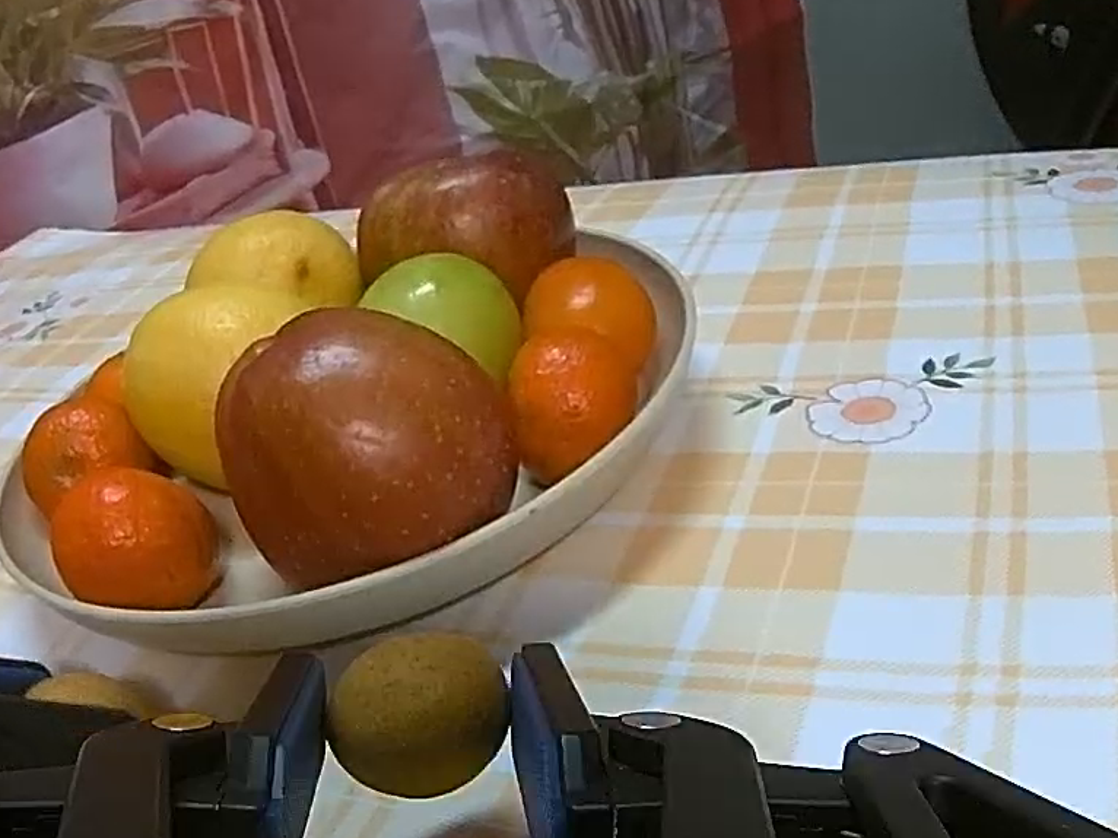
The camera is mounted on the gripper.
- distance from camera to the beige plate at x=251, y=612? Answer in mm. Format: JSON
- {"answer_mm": 209}
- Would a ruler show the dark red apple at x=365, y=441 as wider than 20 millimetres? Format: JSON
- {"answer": true}
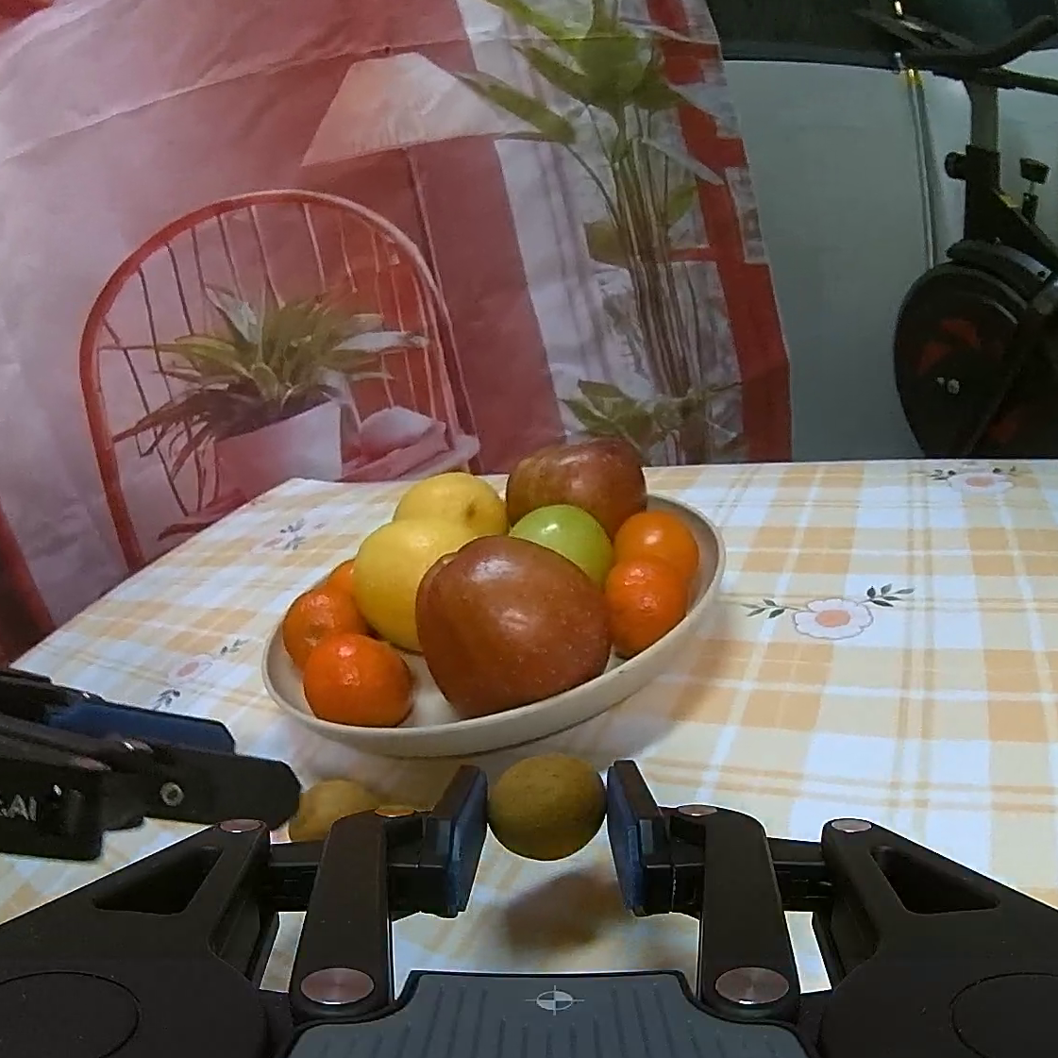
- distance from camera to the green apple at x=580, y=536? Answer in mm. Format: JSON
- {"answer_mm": 272}
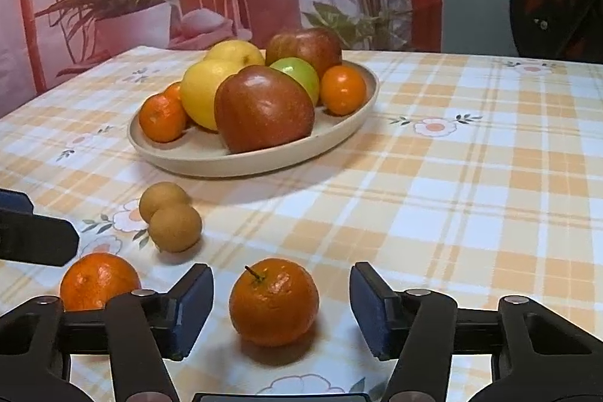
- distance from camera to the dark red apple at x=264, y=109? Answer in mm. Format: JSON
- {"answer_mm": 261}
